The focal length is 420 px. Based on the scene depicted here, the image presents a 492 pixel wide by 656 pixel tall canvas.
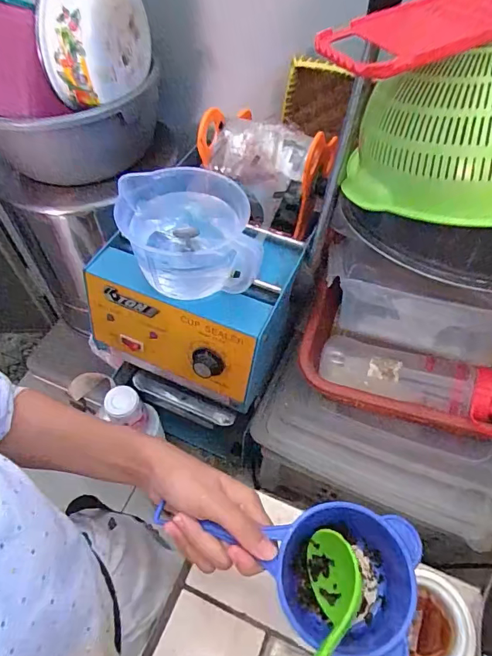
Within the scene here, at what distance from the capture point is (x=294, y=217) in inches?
21.45

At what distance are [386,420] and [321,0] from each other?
22.05 inches

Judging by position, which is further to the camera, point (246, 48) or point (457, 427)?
point (246, 48)

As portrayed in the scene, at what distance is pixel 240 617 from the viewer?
38.9cm

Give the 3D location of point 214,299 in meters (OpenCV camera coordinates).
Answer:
(-0.032, -0.030, 0.434)

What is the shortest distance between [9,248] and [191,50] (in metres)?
0.84

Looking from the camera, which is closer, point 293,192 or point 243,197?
point 243,197

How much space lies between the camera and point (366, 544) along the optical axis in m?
0.32

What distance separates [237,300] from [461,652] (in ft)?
1.11

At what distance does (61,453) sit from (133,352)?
0.15 metres

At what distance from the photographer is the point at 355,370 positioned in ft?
1.55

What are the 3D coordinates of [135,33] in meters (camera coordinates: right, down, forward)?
(-0.156, -0.415, 0.599)

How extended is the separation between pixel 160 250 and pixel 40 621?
30.7 cm

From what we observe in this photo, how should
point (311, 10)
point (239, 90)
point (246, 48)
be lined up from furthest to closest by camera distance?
point (239, 90) → point (246, 48) → point (311, 10)

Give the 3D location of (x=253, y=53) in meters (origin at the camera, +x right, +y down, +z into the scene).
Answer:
(0.012, -0.461, 0.712)

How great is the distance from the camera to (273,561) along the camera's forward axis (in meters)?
0.28

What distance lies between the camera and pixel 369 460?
49.7 cm

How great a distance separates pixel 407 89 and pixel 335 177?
0.10m

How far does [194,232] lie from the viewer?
42.9 cm

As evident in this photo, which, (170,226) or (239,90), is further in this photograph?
(239,90)

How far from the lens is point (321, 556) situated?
0.996ft

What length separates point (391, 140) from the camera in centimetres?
35.6

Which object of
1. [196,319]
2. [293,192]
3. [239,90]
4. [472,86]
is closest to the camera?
[472,86]
